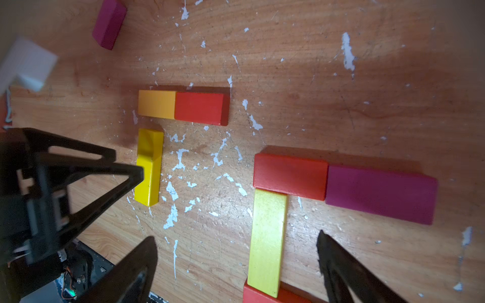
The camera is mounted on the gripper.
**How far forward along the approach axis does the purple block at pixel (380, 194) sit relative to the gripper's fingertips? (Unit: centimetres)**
about 2.9 centimetres

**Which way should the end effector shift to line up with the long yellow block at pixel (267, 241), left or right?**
right

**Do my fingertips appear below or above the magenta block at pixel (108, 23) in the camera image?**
below

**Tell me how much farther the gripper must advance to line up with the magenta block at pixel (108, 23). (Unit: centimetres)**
about 21.2 centimetres

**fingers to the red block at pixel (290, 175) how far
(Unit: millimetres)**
about 69 millimetres

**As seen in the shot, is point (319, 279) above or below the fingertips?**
below

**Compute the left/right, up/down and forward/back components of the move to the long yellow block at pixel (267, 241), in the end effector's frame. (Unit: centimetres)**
right by 2.6 centimetres, down by 5.0 centimetres and forward by 3.9 centimetres

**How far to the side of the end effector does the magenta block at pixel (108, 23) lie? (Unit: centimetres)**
left by 17.7 centimetres

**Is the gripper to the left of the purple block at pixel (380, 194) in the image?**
yes

